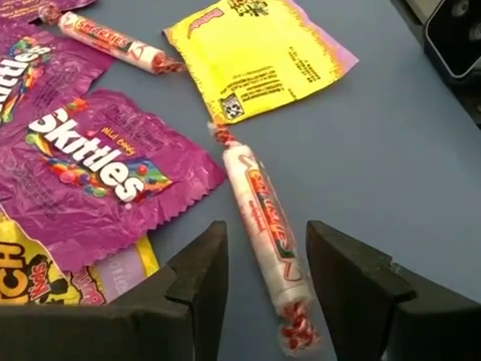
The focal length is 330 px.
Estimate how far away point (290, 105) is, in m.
0.157
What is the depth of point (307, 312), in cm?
10.6
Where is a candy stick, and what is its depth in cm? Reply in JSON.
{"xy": [265, 221], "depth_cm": 11.5}
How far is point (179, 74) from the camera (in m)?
0.165
